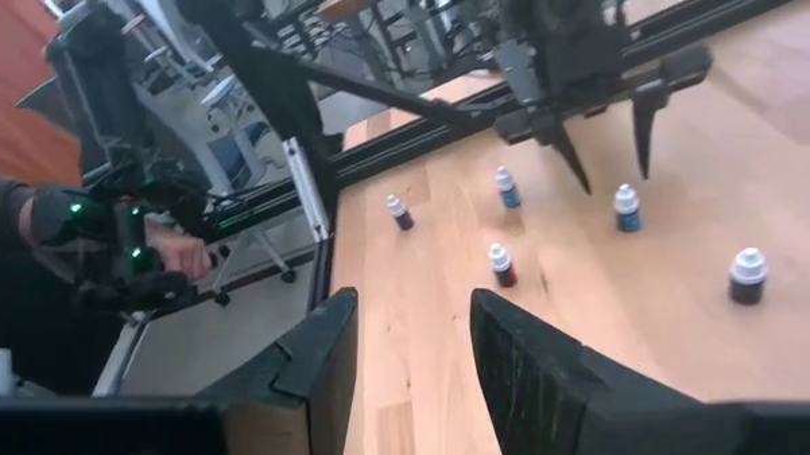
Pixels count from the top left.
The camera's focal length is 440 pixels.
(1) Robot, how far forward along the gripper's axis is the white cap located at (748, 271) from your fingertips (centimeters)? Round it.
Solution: 17
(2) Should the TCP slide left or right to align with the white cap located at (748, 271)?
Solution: right
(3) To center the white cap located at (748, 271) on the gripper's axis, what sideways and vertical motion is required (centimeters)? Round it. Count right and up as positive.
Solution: (24, -6)
